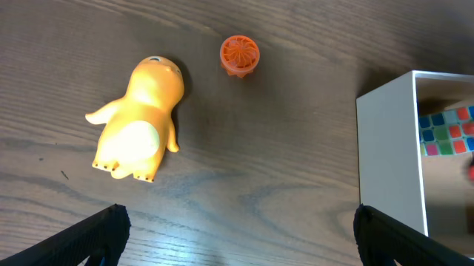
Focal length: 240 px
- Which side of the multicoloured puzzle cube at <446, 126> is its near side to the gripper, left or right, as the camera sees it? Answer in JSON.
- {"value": "left"}
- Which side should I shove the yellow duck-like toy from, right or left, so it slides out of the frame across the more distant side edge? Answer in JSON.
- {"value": "left"}
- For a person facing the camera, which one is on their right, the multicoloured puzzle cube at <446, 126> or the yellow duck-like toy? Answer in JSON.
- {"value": "the yellow duck-like toy"}
